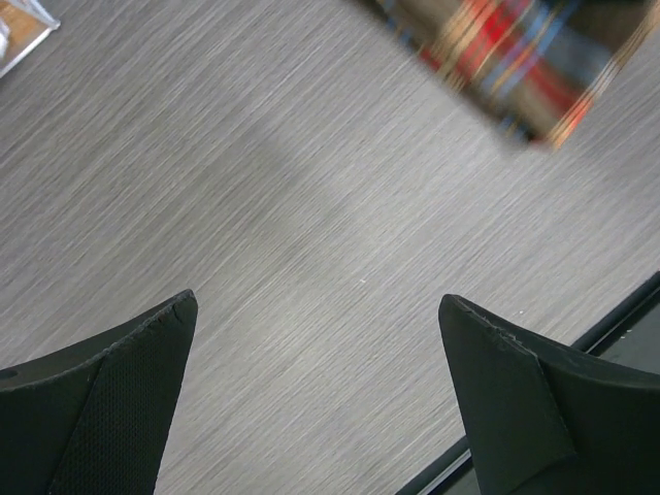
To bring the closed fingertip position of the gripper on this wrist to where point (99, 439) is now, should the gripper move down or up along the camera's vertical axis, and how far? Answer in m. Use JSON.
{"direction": "down", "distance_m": 0.021}

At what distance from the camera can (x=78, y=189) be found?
300mm

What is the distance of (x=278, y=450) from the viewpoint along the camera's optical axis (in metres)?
0.351

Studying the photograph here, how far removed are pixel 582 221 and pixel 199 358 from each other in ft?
1.120

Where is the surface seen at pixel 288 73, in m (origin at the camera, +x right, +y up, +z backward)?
(-0.032, 0.131, -0.301)

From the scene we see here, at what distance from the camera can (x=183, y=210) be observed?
0.310 m

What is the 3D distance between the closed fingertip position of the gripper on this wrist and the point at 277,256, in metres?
0.178

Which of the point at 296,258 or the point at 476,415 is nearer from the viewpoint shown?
the point at 476,415

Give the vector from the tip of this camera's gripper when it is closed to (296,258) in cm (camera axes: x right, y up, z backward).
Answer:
(-2.4, 1.1, -17.5)

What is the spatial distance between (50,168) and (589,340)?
1.538 ft

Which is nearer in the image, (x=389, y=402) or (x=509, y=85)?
(x=509, y=85)

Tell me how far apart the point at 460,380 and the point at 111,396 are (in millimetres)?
98

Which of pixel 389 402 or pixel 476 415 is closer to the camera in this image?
pixel 476 415

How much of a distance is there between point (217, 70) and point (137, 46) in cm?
5.8

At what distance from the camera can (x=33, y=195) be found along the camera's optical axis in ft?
0.976

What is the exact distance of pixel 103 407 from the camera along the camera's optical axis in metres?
0.084

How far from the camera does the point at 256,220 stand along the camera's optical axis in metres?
0.317

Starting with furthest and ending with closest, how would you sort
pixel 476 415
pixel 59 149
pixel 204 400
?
pixel 204 400 → pixel 59 149 → pixel 476 415

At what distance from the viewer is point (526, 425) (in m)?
0.087

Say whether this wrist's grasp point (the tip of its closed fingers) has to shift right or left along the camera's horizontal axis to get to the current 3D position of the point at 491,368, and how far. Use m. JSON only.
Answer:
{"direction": "right", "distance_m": 0.045}

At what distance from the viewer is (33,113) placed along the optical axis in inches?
11.36

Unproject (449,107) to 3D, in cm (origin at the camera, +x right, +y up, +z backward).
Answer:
(9.3, 11.1, -31.6)

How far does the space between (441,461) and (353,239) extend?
0.733 ft

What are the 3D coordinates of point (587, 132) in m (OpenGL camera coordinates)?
(0.211, 0.097, -0.330)

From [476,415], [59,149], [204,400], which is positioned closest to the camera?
[476,415]

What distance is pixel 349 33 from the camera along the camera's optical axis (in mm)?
300

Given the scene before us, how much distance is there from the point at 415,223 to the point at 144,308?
227 millimetres
